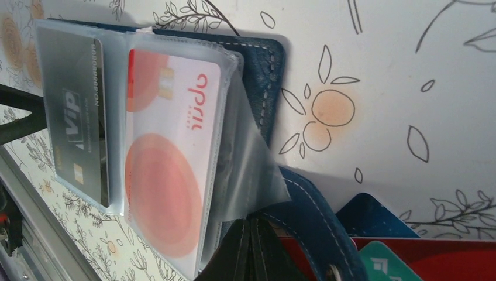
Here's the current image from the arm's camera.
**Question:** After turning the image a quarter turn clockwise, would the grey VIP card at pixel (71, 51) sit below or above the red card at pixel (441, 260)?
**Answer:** above

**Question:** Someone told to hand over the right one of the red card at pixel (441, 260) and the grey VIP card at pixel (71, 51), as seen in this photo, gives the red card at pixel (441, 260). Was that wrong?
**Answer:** no

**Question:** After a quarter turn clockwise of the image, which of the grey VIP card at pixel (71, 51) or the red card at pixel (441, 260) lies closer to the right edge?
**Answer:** the grey VIP card

